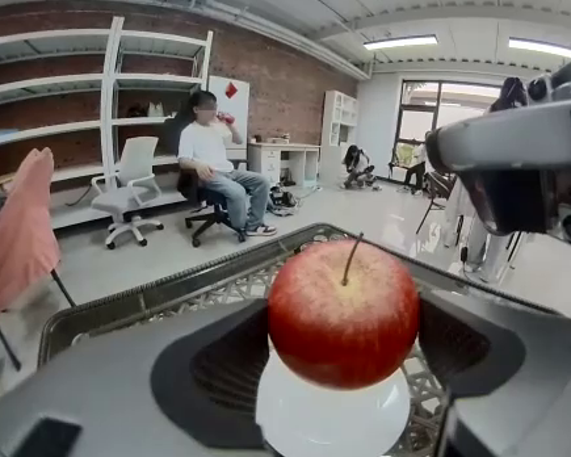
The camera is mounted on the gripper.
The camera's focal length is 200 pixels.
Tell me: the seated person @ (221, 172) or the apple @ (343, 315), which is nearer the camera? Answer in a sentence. The apple is nearer.
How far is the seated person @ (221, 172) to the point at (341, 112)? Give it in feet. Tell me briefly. Roughly 10.0 feet.
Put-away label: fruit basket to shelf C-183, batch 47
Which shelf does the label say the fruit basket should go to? The label says it should go to shelf C-183.
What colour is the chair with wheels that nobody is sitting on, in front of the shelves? The empty wheeled chair is white and grey.
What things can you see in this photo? There is a red apple held in a gripper, a white dish, a dark basket, office chairs, metal shelves, a white cabinet, a brick wall and some people.
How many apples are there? There is one apple.
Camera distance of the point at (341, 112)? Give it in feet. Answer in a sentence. The camera is 11.0 feet from the point at (341, 112).
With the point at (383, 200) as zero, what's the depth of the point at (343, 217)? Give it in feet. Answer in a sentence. That's about -1.9 feet.
